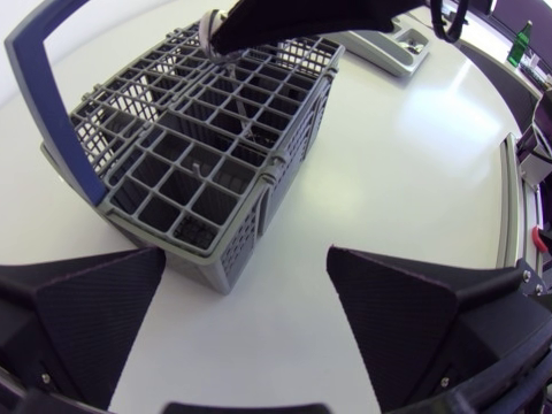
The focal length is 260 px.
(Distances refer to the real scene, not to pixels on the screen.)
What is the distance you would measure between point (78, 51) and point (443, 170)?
0.74 metres

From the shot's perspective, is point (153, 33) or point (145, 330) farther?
point (153, 33)

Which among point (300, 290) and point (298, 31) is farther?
point (300, 290)

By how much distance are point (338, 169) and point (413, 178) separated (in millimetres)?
100

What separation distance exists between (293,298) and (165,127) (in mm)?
166

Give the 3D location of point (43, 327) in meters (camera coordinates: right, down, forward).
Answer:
(-0.045, 0.026, 0.032)

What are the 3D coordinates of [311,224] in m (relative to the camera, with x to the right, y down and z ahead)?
(0.033, 0.017, 0.245)

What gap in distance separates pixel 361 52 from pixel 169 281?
46.7 centimetres

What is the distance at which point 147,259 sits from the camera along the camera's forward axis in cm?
8.6

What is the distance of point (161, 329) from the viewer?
18.5cm

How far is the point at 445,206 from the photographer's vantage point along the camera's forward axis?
0.27 m

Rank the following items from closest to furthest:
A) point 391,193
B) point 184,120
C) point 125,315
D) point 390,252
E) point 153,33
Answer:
point 125,315 < point 184,120 < point 390,252 < point 391,193 < point 153,33

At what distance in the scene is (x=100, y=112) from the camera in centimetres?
14.3

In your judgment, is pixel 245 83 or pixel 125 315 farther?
pixel 245 83

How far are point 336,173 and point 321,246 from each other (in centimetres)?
8.6

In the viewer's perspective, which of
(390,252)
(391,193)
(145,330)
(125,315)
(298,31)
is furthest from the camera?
(391,193)

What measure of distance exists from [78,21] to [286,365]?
73.9 cm

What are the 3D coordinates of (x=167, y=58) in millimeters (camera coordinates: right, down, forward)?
(-84, -118, 168)

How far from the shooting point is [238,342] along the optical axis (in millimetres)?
190

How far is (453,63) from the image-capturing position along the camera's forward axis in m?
0.49

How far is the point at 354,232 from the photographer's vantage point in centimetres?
24.6

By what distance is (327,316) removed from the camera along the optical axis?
0.21 meters

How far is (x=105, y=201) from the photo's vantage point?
111 mm
